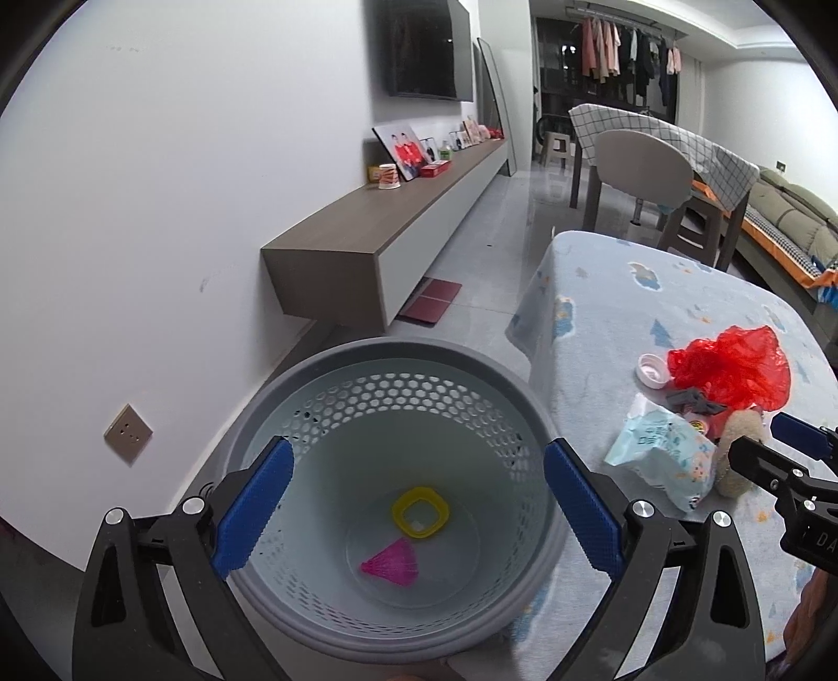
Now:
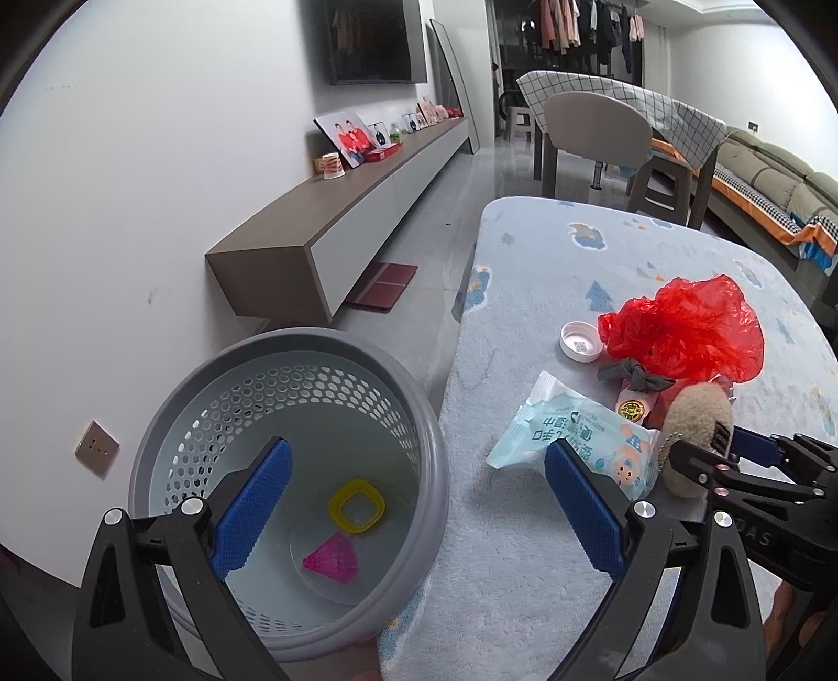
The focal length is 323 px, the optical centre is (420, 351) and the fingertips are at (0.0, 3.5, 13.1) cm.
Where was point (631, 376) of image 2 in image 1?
[696, 402]
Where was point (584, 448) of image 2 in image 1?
[675, 451]
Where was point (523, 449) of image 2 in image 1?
[633, 451]
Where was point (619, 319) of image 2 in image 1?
[688, 355]
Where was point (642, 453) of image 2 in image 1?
[708, 459]
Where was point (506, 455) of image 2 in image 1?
[619, 456]
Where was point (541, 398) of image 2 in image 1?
[638, 413]
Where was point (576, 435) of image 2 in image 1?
[670, 441]
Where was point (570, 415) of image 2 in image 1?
[667, 425]
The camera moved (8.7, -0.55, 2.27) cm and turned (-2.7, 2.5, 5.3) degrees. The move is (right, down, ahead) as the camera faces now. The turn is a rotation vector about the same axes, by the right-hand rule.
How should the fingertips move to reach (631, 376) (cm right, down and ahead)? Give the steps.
Match in image 1: (696, 402)
Lens distortion: too large to triangulate
Depth ≈ 18.9 cm
Right of the camera ≈ 14.8 cm
Down from the camera ≈ 1.8 cm
From the fingertips = (right, down, depth) - fingertips = (14.8, 1.8, 18.9) - (0.0, 3.5, 13.1) = (14.8, -1.7, 5.8) cm
Between the fingers? no
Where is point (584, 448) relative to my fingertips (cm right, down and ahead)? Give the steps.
Match in image 1: (675, 451)
Lens distortion: too large to triangulate
Depth ≈ 15.2 cm
Right of the camera ≈ 8.8 cm
Down from the camera ≈ 5.3 cm
From the fingertips = (right, down, depth) - fingertips = (8.8, 5.3, 15.2) - (0.0, 3.5, 13.1) = (8.8, 1.8, 2.1) cm
Between the fingers? no
